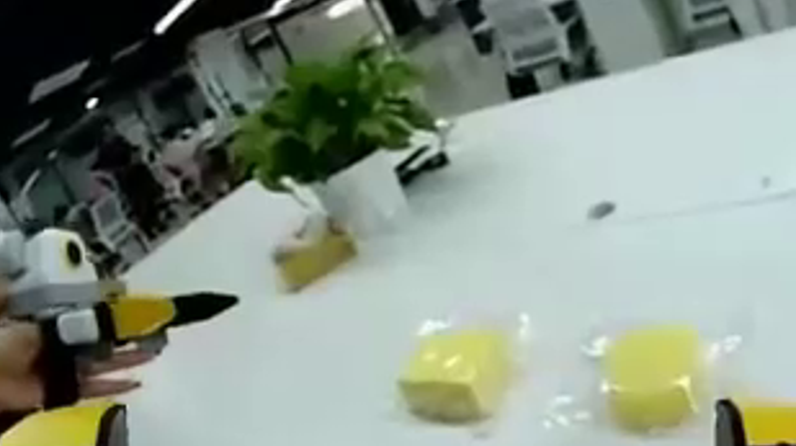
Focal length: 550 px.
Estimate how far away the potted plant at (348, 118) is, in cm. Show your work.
True size ≈ 27.1 cm
Edges: (310, 187), (385, 52)
Apparent size = sqrt((385 - 310)^2 + (187 - 52)^2) = 154 px
Distance from the camera = focal length * true size / apparent size = 550 * 27.1 / 154 = 96.8 cm
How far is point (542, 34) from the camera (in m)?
3.456
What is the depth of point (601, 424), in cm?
36.4
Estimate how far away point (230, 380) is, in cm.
69.1
